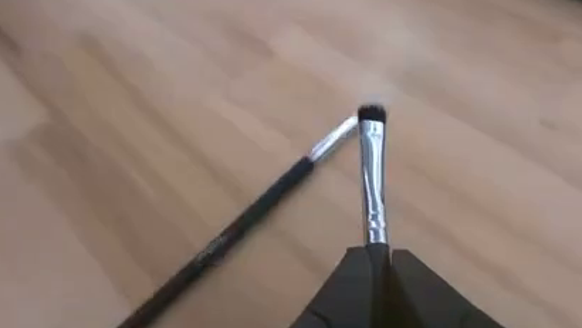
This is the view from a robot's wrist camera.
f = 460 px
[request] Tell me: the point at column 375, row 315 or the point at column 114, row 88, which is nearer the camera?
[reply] The point at column 375, row 315
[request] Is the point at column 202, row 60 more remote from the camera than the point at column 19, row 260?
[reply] Yes
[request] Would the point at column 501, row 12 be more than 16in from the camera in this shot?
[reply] No
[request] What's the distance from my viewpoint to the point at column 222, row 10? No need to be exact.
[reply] 10in
